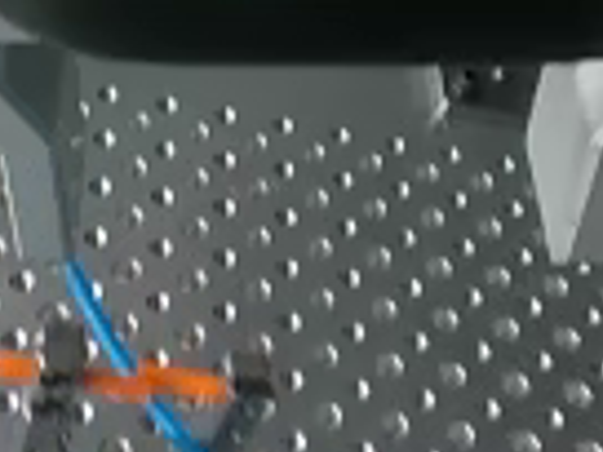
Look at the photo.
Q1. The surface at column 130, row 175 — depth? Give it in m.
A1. 0.422 meters

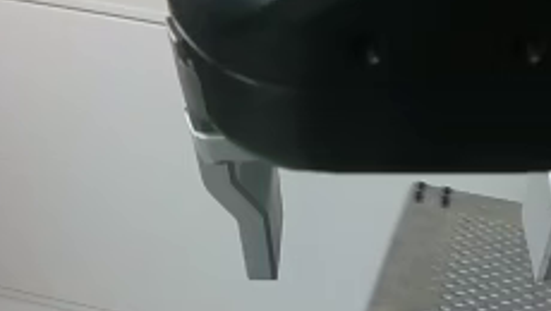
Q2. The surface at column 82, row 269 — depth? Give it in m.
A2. 1.666 meters

